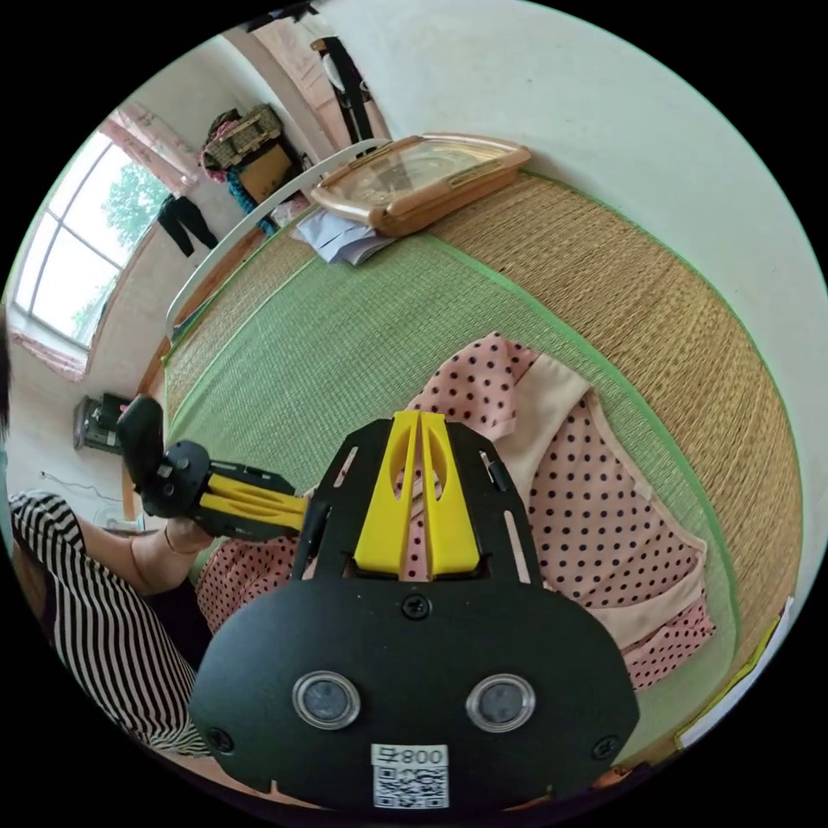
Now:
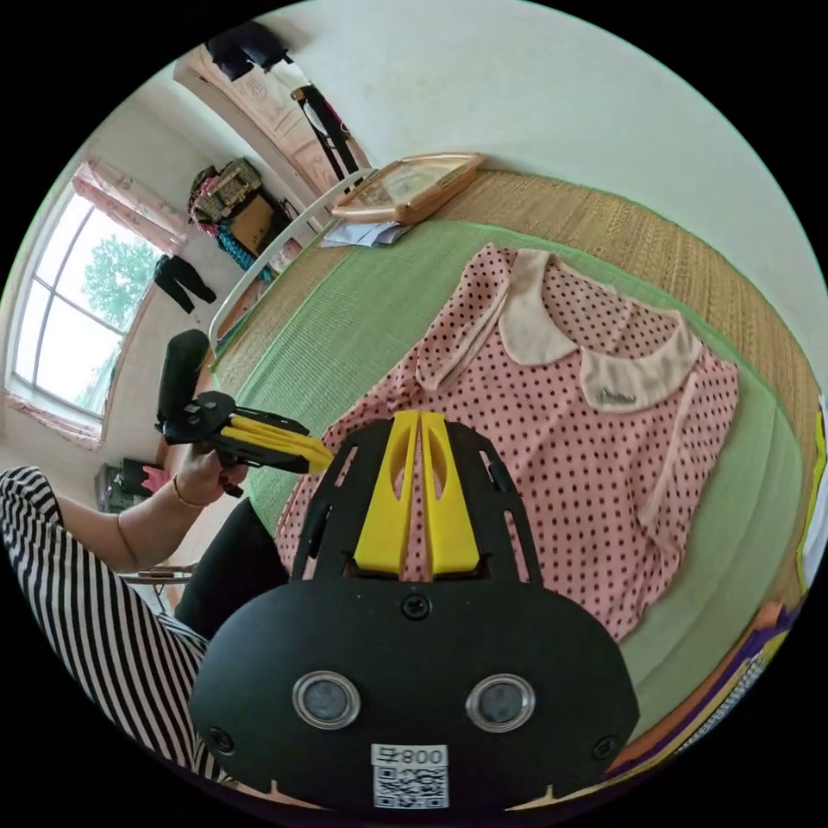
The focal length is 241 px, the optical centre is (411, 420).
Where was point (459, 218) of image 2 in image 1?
[462, 244]
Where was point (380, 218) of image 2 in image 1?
[356, 220]
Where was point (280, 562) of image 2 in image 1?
[199, 611]
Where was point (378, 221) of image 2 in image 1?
[354, 222]
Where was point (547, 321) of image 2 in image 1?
hidden
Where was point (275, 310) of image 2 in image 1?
[225, 314]
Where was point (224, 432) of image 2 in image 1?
moved
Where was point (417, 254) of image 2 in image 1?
[380, 296]
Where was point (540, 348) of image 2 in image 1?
hidden
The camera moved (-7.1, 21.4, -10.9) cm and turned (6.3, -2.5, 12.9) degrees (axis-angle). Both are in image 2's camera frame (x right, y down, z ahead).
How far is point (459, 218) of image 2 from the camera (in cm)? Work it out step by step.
In image 1: (462, 244)
Lens distortion: too large to triangulate
Estimated depth ~ 40.5 cm
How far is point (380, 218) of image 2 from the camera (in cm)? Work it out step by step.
In image 1: (356, 220)
Lens distortion: too large to triangulate
Estimated depth ~ 44.8 cm
